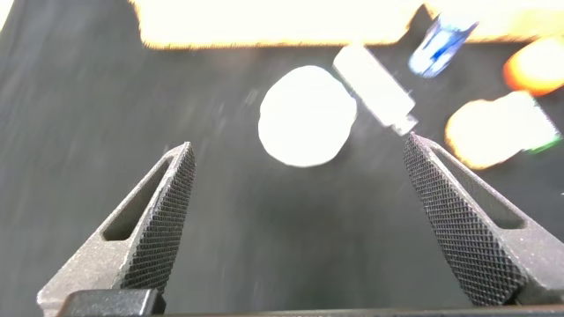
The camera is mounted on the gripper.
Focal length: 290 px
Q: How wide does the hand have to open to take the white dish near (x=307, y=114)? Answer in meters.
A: My estimate is 0.110 meters.
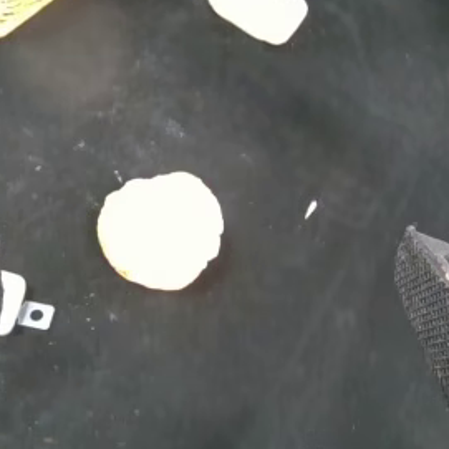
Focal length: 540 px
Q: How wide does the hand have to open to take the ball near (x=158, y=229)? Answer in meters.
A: My estimate is 0.079 meters.
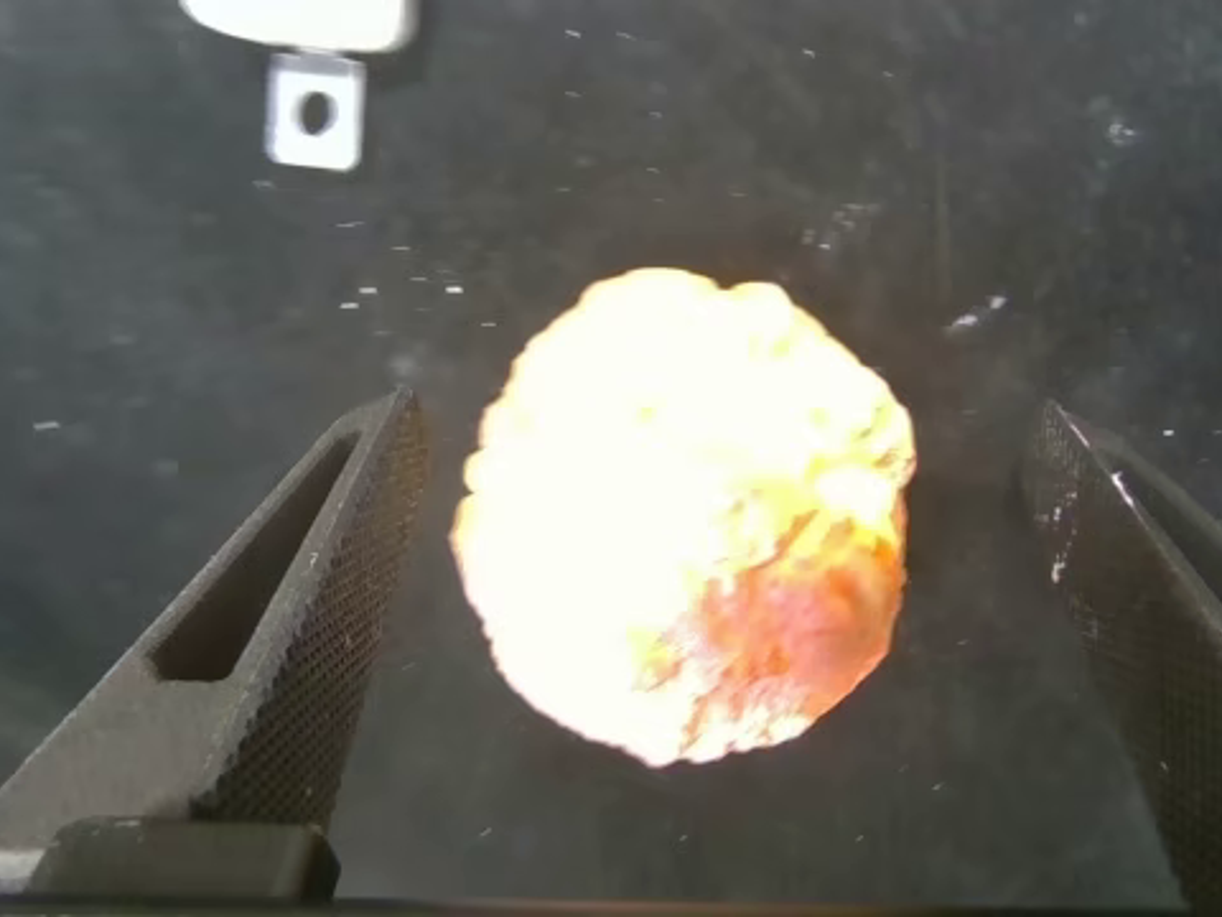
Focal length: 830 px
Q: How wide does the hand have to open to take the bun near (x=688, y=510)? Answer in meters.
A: My estimate is 0.068 meters.
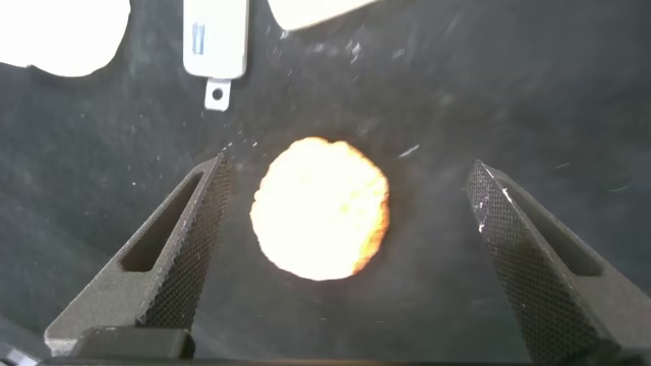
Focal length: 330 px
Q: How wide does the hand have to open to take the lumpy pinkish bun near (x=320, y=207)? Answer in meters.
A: My estimate is 0.076 meters.
